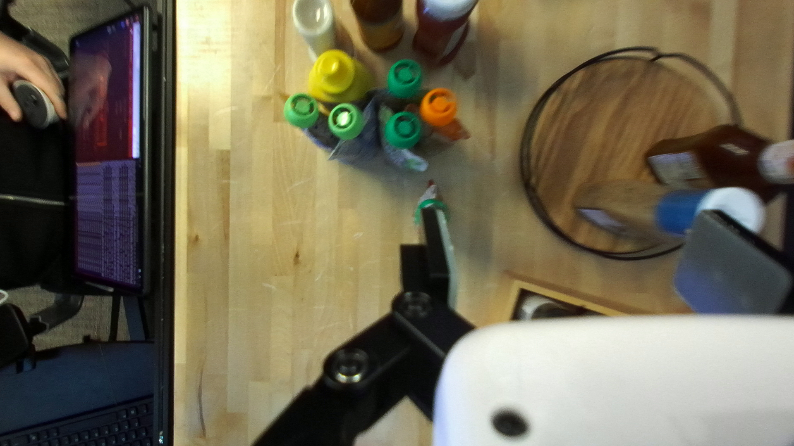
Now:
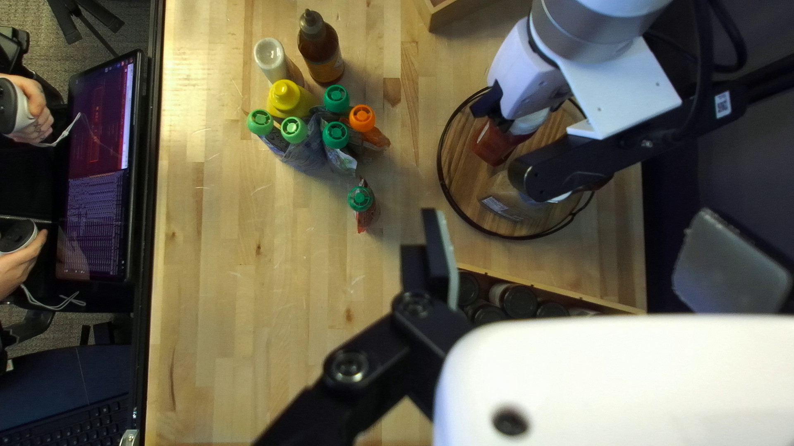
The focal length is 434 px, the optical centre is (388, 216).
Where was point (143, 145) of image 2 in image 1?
[157, 128]
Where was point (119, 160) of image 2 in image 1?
[129, 144]
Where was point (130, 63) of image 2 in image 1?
[136, 22]
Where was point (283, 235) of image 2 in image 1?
[326, 241]
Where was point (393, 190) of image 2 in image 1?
[462, 188]
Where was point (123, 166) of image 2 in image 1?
[135, 153]
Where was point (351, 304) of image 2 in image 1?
hidden
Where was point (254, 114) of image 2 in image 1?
[295, 100]
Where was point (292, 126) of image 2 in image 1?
[344, 117]
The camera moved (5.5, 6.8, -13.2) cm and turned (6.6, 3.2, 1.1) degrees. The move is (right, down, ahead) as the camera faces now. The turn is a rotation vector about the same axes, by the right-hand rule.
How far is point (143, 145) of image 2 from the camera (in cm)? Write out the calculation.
Same point in image 1: (157, 128)
Lens distortion: small
With the camera's turn undone = (157, 128) rotated by (-6.6, -3.2, -1.1) degrees = (128, 182)
Shift in y = 182 - 145 = 37 px
Pixels from centre = 182 - 216 = -34 px
Depth = (focal length · move down - pixels from centre · move ahead) / shift = (434 · 6.8 - (-34) · (-13.2)) / 37 = (2951.2 - 448.8) / 37 = 2502.4 / 37 = 67.6 cm
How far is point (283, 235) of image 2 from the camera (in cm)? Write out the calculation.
Same point in image 1: (326, 241)
Lens distortion: small
With the camera's turn undone = (326, 241) rotated by (-6.6, -3.2, -1.1) degrees = (301, 294)
Shift in y = 294 - 235 = 59 px
Pixels from centre = 294 - 216 = 78 px
Depth = (focal length · move down - pixels from centre · move ahead) / shift = (434 · 6.8 - 78 · (-13.2)) / 59 = (2951.2 - (-1029.6)) / 59 = 3980.8 / 59 = 67.5 cm
